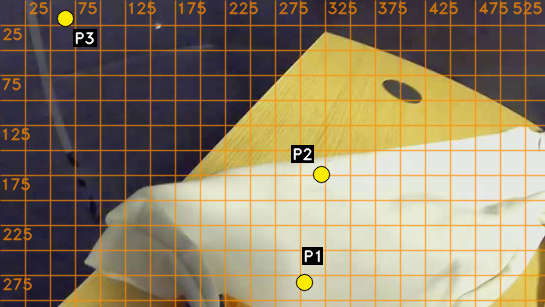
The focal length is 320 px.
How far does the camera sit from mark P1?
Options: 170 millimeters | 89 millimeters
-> 170 millimeters
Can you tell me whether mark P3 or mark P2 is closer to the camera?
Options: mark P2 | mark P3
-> mark P2
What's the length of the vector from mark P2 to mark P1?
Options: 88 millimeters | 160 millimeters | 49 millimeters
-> 88 millimeters
